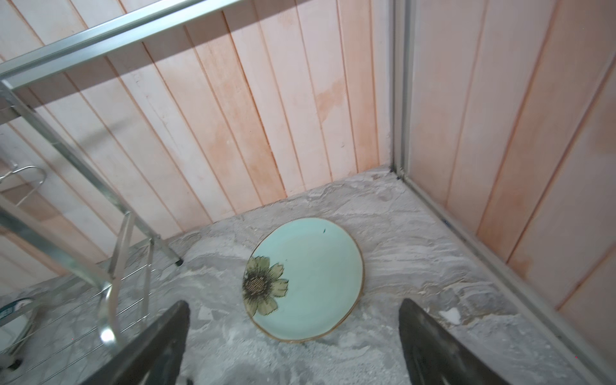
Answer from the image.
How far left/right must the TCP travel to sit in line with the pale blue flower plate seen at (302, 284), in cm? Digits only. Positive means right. 0.9
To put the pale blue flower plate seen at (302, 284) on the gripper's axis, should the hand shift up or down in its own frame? down
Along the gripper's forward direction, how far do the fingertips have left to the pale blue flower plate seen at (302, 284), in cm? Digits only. 19.1
